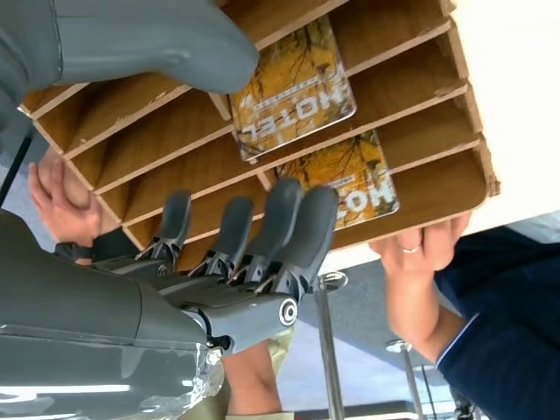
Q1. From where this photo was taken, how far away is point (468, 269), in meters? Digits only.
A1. 0.759

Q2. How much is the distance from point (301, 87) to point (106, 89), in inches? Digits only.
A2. 5.3

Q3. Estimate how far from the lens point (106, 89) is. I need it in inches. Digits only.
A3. 9.4

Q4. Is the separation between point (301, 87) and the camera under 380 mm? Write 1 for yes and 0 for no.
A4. 1

